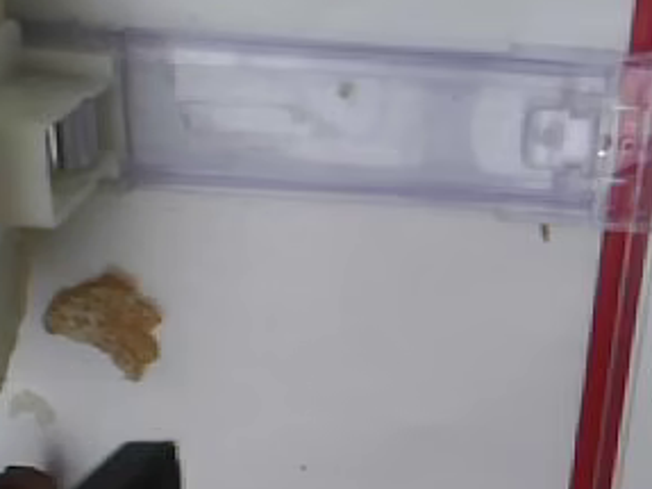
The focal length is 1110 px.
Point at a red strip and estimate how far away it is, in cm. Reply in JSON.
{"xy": [619, 253], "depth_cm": 24.5}
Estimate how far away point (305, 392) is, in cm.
25.9
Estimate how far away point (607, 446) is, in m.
0.27
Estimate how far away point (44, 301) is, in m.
0.25
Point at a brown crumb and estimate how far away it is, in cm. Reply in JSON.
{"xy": [103, 315], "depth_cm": 25.0}
